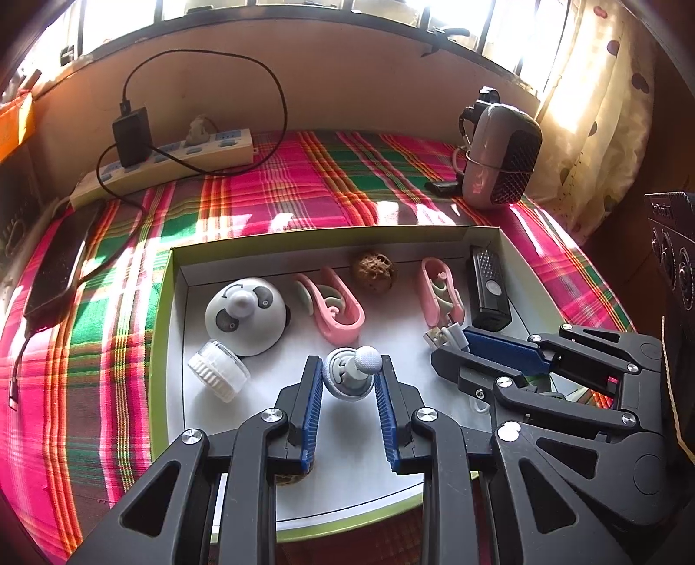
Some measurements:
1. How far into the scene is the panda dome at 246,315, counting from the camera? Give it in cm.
13
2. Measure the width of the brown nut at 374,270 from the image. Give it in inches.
1
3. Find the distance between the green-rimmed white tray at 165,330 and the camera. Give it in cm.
11
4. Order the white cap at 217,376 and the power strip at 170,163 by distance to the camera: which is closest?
white cap
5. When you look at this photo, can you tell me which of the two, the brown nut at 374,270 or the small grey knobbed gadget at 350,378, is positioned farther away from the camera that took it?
brown nut
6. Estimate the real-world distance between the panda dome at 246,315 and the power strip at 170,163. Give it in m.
0.24
